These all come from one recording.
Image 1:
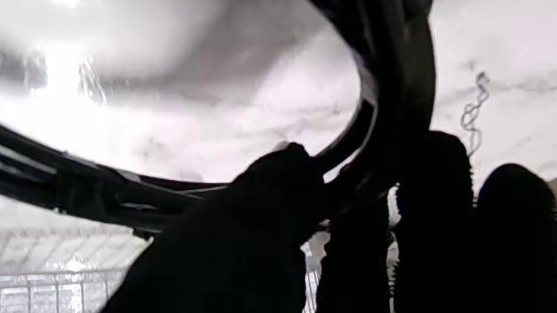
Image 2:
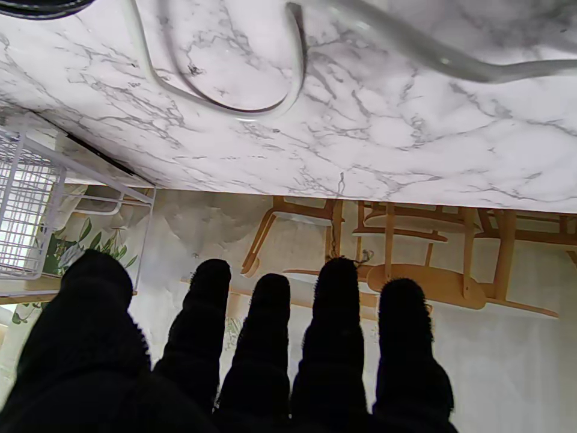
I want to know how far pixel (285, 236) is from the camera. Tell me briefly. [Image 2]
The distance between the lens and pixel (285, 236) is 26.7 in.
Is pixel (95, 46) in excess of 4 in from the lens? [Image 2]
yes
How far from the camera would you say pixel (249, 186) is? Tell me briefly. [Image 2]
Pixel (249, 186) is at a depth of 17.8 in.
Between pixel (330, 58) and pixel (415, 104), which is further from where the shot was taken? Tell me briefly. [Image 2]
Of the pair pixel (415, 104) and pixel (330, 58), the one farther out is pixel (415, 104).
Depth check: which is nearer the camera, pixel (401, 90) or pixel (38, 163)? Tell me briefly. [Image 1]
Between pixel (401, 90) and pixel (38, 163), the lens is nearest to pixel (401, 90).
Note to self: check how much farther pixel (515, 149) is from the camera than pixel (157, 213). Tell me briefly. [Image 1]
The extra depth of pixel (515, 149) over pixel (157, 213) is 5.4 in.
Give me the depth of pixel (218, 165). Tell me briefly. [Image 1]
The distance between the lens and pixel (218, 165) is 8.3 in.
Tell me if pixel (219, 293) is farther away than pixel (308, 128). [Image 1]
no
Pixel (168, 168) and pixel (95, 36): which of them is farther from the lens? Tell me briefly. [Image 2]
Out of pixel (168, 168) and pixel (95, 36), the one further from the camera is pixel (168, 168).
